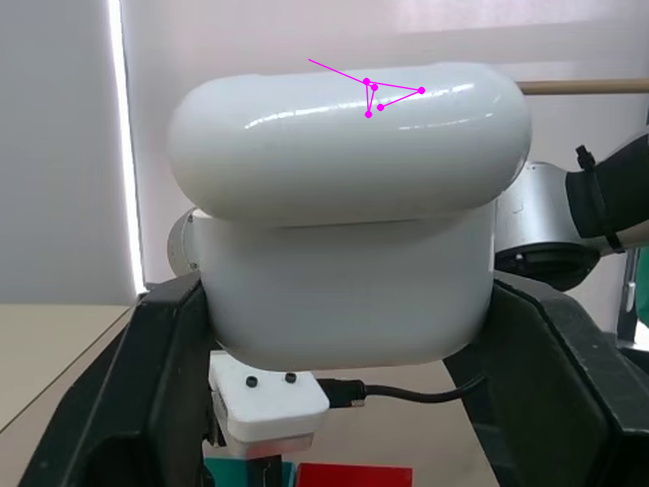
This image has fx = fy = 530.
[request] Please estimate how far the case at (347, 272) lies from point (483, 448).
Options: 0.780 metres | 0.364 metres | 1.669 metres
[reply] 0.364 metres
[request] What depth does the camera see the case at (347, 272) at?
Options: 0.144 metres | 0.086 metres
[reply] 0.086 metres
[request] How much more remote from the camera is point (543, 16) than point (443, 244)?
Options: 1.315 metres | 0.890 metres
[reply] 0.890 metres
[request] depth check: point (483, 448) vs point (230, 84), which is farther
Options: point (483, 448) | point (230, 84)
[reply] point (483, 448)
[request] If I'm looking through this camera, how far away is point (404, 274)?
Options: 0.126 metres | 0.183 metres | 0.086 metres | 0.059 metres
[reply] 0.086 metres
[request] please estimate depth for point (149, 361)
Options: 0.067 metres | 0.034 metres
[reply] 0.067 metres
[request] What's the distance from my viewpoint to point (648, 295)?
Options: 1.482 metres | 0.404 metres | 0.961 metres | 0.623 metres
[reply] 0.961 metres
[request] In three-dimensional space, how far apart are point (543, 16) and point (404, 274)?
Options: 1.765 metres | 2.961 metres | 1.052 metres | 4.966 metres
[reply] 1.052 metres
